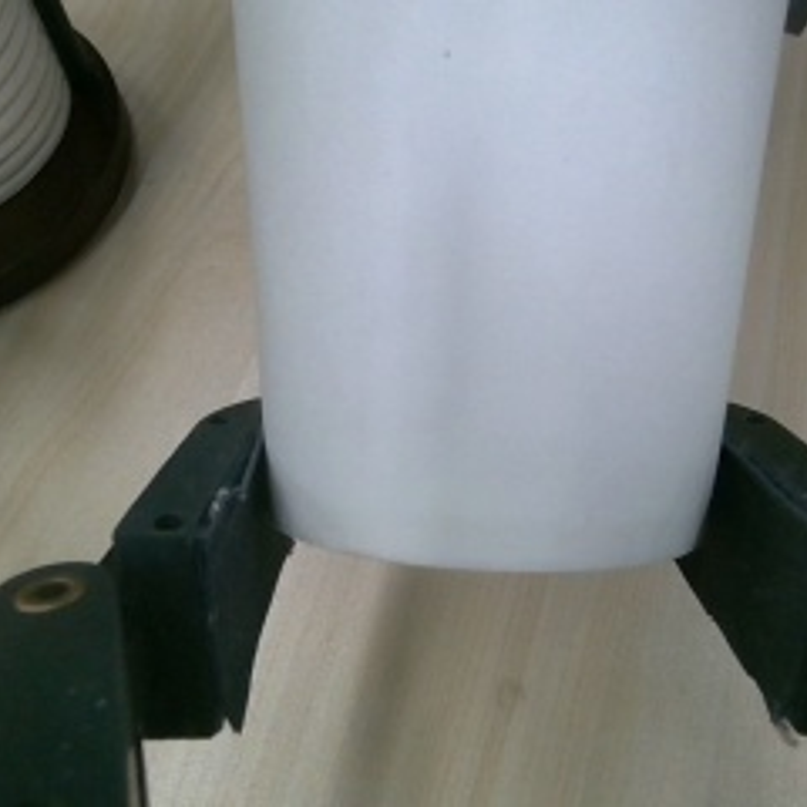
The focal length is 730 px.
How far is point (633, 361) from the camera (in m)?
0.069
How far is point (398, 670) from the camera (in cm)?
15.2
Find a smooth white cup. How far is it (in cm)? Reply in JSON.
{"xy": [506, 146], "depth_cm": 6.2}
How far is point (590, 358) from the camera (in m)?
0.068
